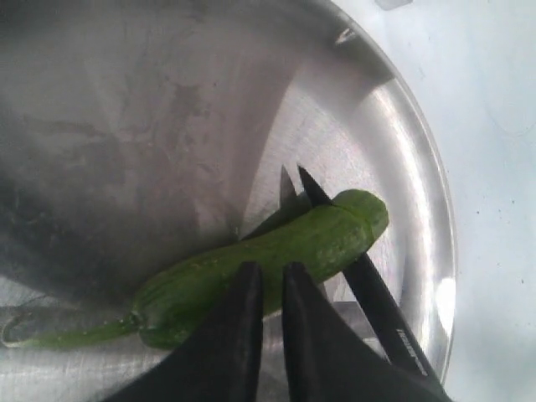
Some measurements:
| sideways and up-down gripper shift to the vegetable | 1.8 cm right, then 0.5 cm up |
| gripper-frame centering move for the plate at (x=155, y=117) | 3.9 cm left, then 4.3 cm up |
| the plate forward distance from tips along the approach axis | 3.7 cm |
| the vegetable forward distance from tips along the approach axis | 2.2 cm |
